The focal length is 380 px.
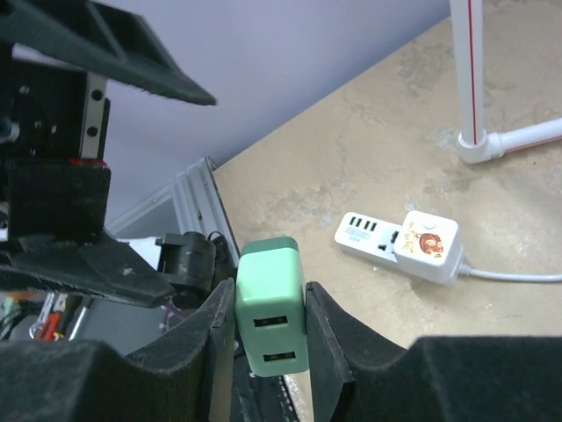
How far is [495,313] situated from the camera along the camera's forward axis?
425 millimetres

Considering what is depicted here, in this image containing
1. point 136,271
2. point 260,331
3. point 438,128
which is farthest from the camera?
point 438,128

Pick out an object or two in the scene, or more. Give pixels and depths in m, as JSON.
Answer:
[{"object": "plug", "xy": [399, 239], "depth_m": 0.420}]

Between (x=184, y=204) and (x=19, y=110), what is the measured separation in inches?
21.58

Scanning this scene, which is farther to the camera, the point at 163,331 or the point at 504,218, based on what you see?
the point at 163,331

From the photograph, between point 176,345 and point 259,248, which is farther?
point 259,248

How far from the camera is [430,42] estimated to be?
65.9 centimetres

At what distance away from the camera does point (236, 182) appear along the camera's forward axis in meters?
0.701

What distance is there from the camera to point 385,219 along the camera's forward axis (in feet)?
1.764

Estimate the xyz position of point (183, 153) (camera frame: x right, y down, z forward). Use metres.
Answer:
(-0.188, -0.111, 0.739)

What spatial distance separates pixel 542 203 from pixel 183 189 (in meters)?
0.585

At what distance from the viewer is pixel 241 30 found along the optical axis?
603 millimetres

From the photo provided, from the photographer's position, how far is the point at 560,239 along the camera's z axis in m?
0.432

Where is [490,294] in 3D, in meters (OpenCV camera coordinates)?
(0.241, 0.096, 0.437)

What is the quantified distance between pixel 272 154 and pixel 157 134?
0.211 m

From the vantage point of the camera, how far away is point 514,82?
0.553m

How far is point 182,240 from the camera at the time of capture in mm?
485

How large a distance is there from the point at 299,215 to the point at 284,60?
10.87 inches
